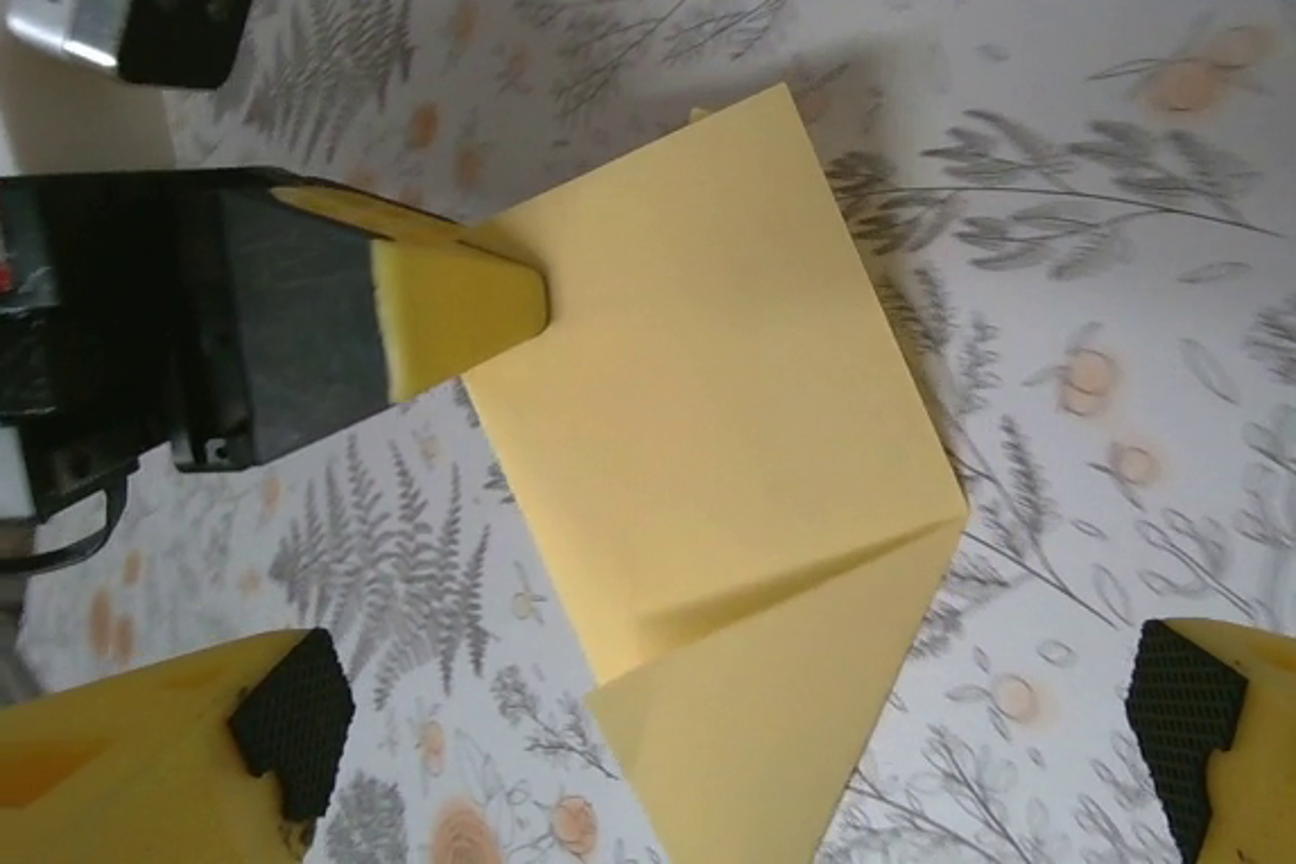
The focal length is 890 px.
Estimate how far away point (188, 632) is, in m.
0.434
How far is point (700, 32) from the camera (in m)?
0.259
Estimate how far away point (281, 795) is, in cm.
8.2
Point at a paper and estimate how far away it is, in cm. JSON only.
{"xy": [727, 467], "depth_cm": 20.0}
